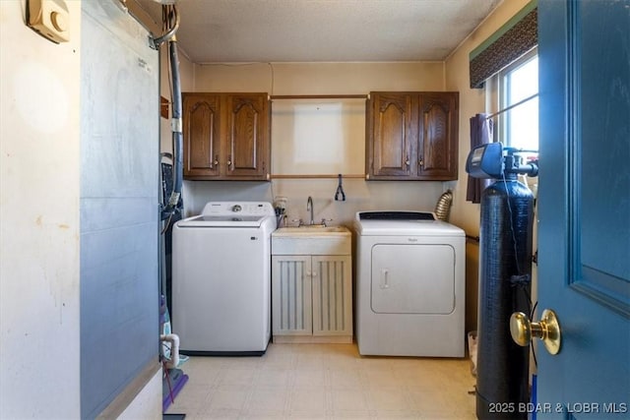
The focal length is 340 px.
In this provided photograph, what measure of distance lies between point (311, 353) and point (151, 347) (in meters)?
1.53

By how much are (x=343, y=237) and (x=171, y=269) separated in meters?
1.33

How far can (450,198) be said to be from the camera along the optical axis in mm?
2961

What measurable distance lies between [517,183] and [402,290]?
1102mm

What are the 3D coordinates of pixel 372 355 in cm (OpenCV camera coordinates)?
(42, 106, 246)

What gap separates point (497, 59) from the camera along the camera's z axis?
2092 mm

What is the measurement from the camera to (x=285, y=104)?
3.18m

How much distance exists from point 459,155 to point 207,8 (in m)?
2.19

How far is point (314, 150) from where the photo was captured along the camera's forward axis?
321 centimetres

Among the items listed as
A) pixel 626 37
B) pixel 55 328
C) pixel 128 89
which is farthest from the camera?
pixel 128 89

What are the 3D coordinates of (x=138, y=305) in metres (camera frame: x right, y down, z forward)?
(-0.60, 0.33, 1.15)

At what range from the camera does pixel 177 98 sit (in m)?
1.61

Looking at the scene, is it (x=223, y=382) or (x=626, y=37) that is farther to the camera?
(x=223, y=382)

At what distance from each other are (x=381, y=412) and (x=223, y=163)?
7.08 ft

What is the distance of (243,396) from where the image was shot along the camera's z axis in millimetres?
2006

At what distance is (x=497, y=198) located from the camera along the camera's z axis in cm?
164

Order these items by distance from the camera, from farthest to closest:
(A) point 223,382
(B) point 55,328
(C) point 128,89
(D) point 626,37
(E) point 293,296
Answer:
(E) point 293,296 > (A) point 223,382 > (C) point 128,89 > (B) point 55,328 > (D) point 626,37

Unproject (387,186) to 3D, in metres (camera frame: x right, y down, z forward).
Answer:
(0.68, -0.22, 3.19)

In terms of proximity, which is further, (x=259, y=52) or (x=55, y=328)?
(x=259, y=52)

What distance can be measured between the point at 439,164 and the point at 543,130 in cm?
225

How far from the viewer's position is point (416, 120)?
2844 millimetres

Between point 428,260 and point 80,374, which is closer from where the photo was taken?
point 80,374

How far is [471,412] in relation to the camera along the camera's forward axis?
1.86m
